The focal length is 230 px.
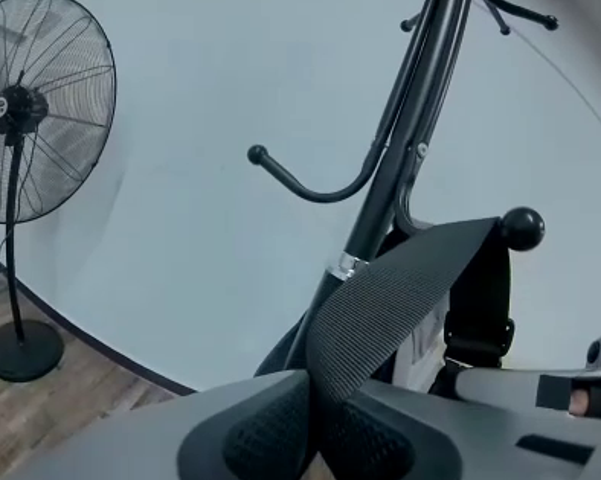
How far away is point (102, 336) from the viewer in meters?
0.91

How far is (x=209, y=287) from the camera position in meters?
0.83

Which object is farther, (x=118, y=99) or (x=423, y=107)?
(x=118, y=99)

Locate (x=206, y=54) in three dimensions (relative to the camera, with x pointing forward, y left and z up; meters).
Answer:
(0.721, 0.353, 0.706)

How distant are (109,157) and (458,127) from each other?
1370 millimetres

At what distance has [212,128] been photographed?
29.69 inches

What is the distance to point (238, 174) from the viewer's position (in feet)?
2.52

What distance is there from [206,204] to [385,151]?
2.341 feet

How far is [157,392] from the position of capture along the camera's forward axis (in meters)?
0.90

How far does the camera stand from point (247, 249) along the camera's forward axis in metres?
0.80

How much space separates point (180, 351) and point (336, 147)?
1024 mm

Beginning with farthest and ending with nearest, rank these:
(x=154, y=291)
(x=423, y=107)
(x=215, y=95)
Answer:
1. (x=154, y=291)
2. (x=215, y=95)
3. (x=423, y=107)

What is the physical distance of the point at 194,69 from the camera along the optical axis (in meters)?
0.73

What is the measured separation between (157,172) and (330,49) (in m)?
0.77

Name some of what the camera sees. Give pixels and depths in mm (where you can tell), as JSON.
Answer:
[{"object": "black backpack strap", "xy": [397, 299]}, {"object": "ball-tipped hook", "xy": [522, 229]}, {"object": "coat rack", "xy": [420, 87], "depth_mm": 186}]

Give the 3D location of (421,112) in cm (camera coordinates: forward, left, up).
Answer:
(18.7, -11.1, 12.1)

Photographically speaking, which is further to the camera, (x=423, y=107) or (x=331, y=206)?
(x=331, y=206)

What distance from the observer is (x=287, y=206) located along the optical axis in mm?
777
